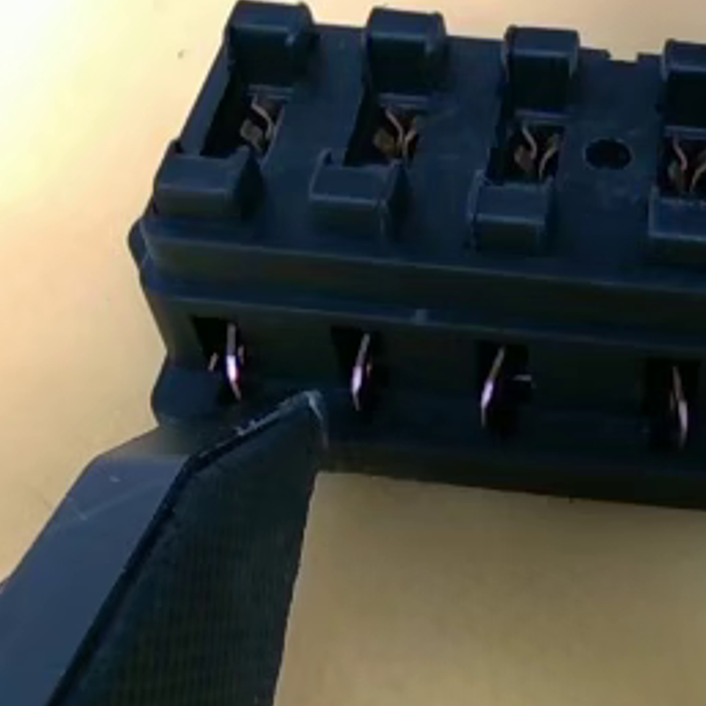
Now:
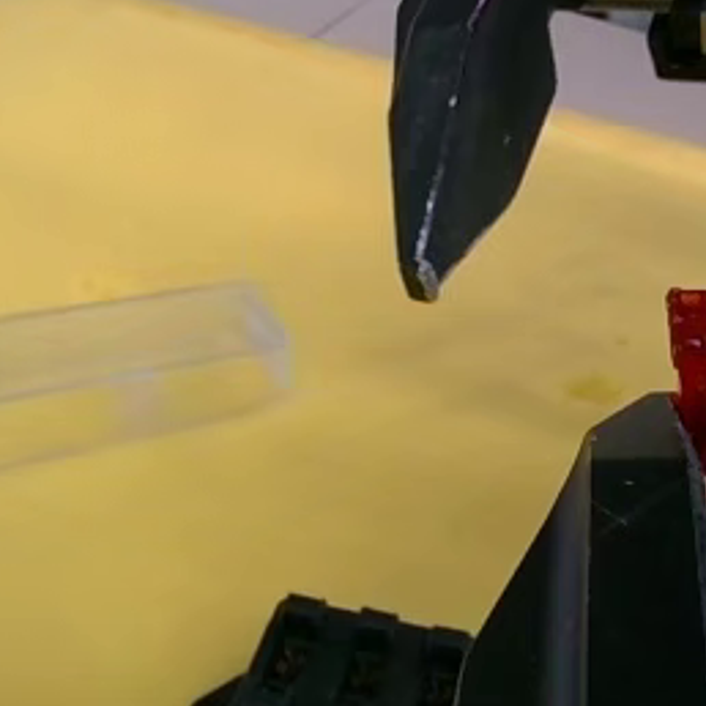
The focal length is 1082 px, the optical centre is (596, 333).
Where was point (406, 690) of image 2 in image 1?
[472, 143]
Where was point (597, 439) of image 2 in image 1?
on the gripper
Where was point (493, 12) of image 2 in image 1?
moved
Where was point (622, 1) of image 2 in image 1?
out of view
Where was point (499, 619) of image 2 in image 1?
on the gripper
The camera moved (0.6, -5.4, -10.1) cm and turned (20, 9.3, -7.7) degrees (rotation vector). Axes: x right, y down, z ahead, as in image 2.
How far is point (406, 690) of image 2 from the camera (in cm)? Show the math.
In image 1: (472, 143)
Lens distortion: small
Without the rotation = (472, 143) rotated by (-20, -9.3, 7.7) degrees = (290, 497)
Shift in y = 497 - 690 = -193 px
Pixels from centre = 497 - 333 = 164 px
Depth = (focal length * move down - pixels from centre * move ahead) / shift = (1082 * (-5.4) - 164 * (-10.1)) / (-193) = (-5842.8 - (-1656.4)) / (-193) = -4186.4 / (-193) = 21.7 cm
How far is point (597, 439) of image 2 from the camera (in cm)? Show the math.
In image 1: it moves with the camera, so can't triangulate
Depth: about 8.2 cm
